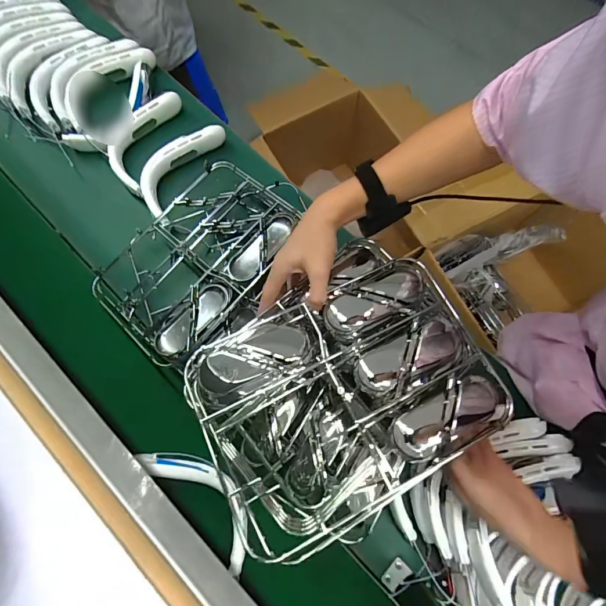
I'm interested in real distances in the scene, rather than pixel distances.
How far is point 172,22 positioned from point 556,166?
1463 millimetres

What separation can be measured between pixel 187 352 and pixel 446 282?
0.835 m

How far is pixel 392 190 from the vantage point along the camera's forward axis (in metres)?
0.421

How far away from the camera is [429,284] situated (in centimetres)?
47.6

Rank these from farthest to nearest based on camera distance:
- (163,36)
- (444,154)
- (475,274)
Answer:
(163,36) > (475,274) > (444,154)

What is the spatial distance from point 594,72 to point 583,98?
0.056 ft

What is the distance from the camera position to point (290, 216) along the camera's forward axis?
627mm

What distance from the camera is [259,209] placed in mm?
706

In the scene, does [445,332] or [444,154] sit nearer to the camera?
[444,154]

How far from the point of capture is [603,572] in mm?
338

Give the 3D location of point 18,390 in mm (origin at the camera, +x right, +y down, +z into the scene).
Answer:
(-144, 44, 191)

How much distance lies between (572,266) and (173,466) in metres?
1.982

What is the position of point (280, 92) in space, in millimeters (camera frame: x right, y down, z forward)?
(-72, -709, 1209)

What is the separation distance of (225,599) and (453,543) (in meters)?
0.423

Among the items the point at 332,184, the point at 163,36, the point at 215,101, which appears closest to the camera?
the point at 163,36

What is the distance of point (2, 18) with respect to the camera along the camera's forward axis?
2.581 ft

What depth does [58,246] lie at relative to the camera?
708 mm

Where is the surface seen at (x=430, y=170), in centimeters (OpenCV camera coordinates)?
(14.7, -15.2, 40.9)

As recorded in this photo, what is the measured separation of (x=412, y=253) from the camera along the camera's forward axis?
1098 mm

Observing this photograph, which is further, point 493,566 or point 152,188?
point 152,188

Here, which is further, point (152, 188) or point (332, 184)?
point (332, 184)

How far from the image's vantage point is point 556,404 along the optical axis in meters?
0.486

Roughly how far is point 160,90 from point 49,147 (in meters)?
0.254
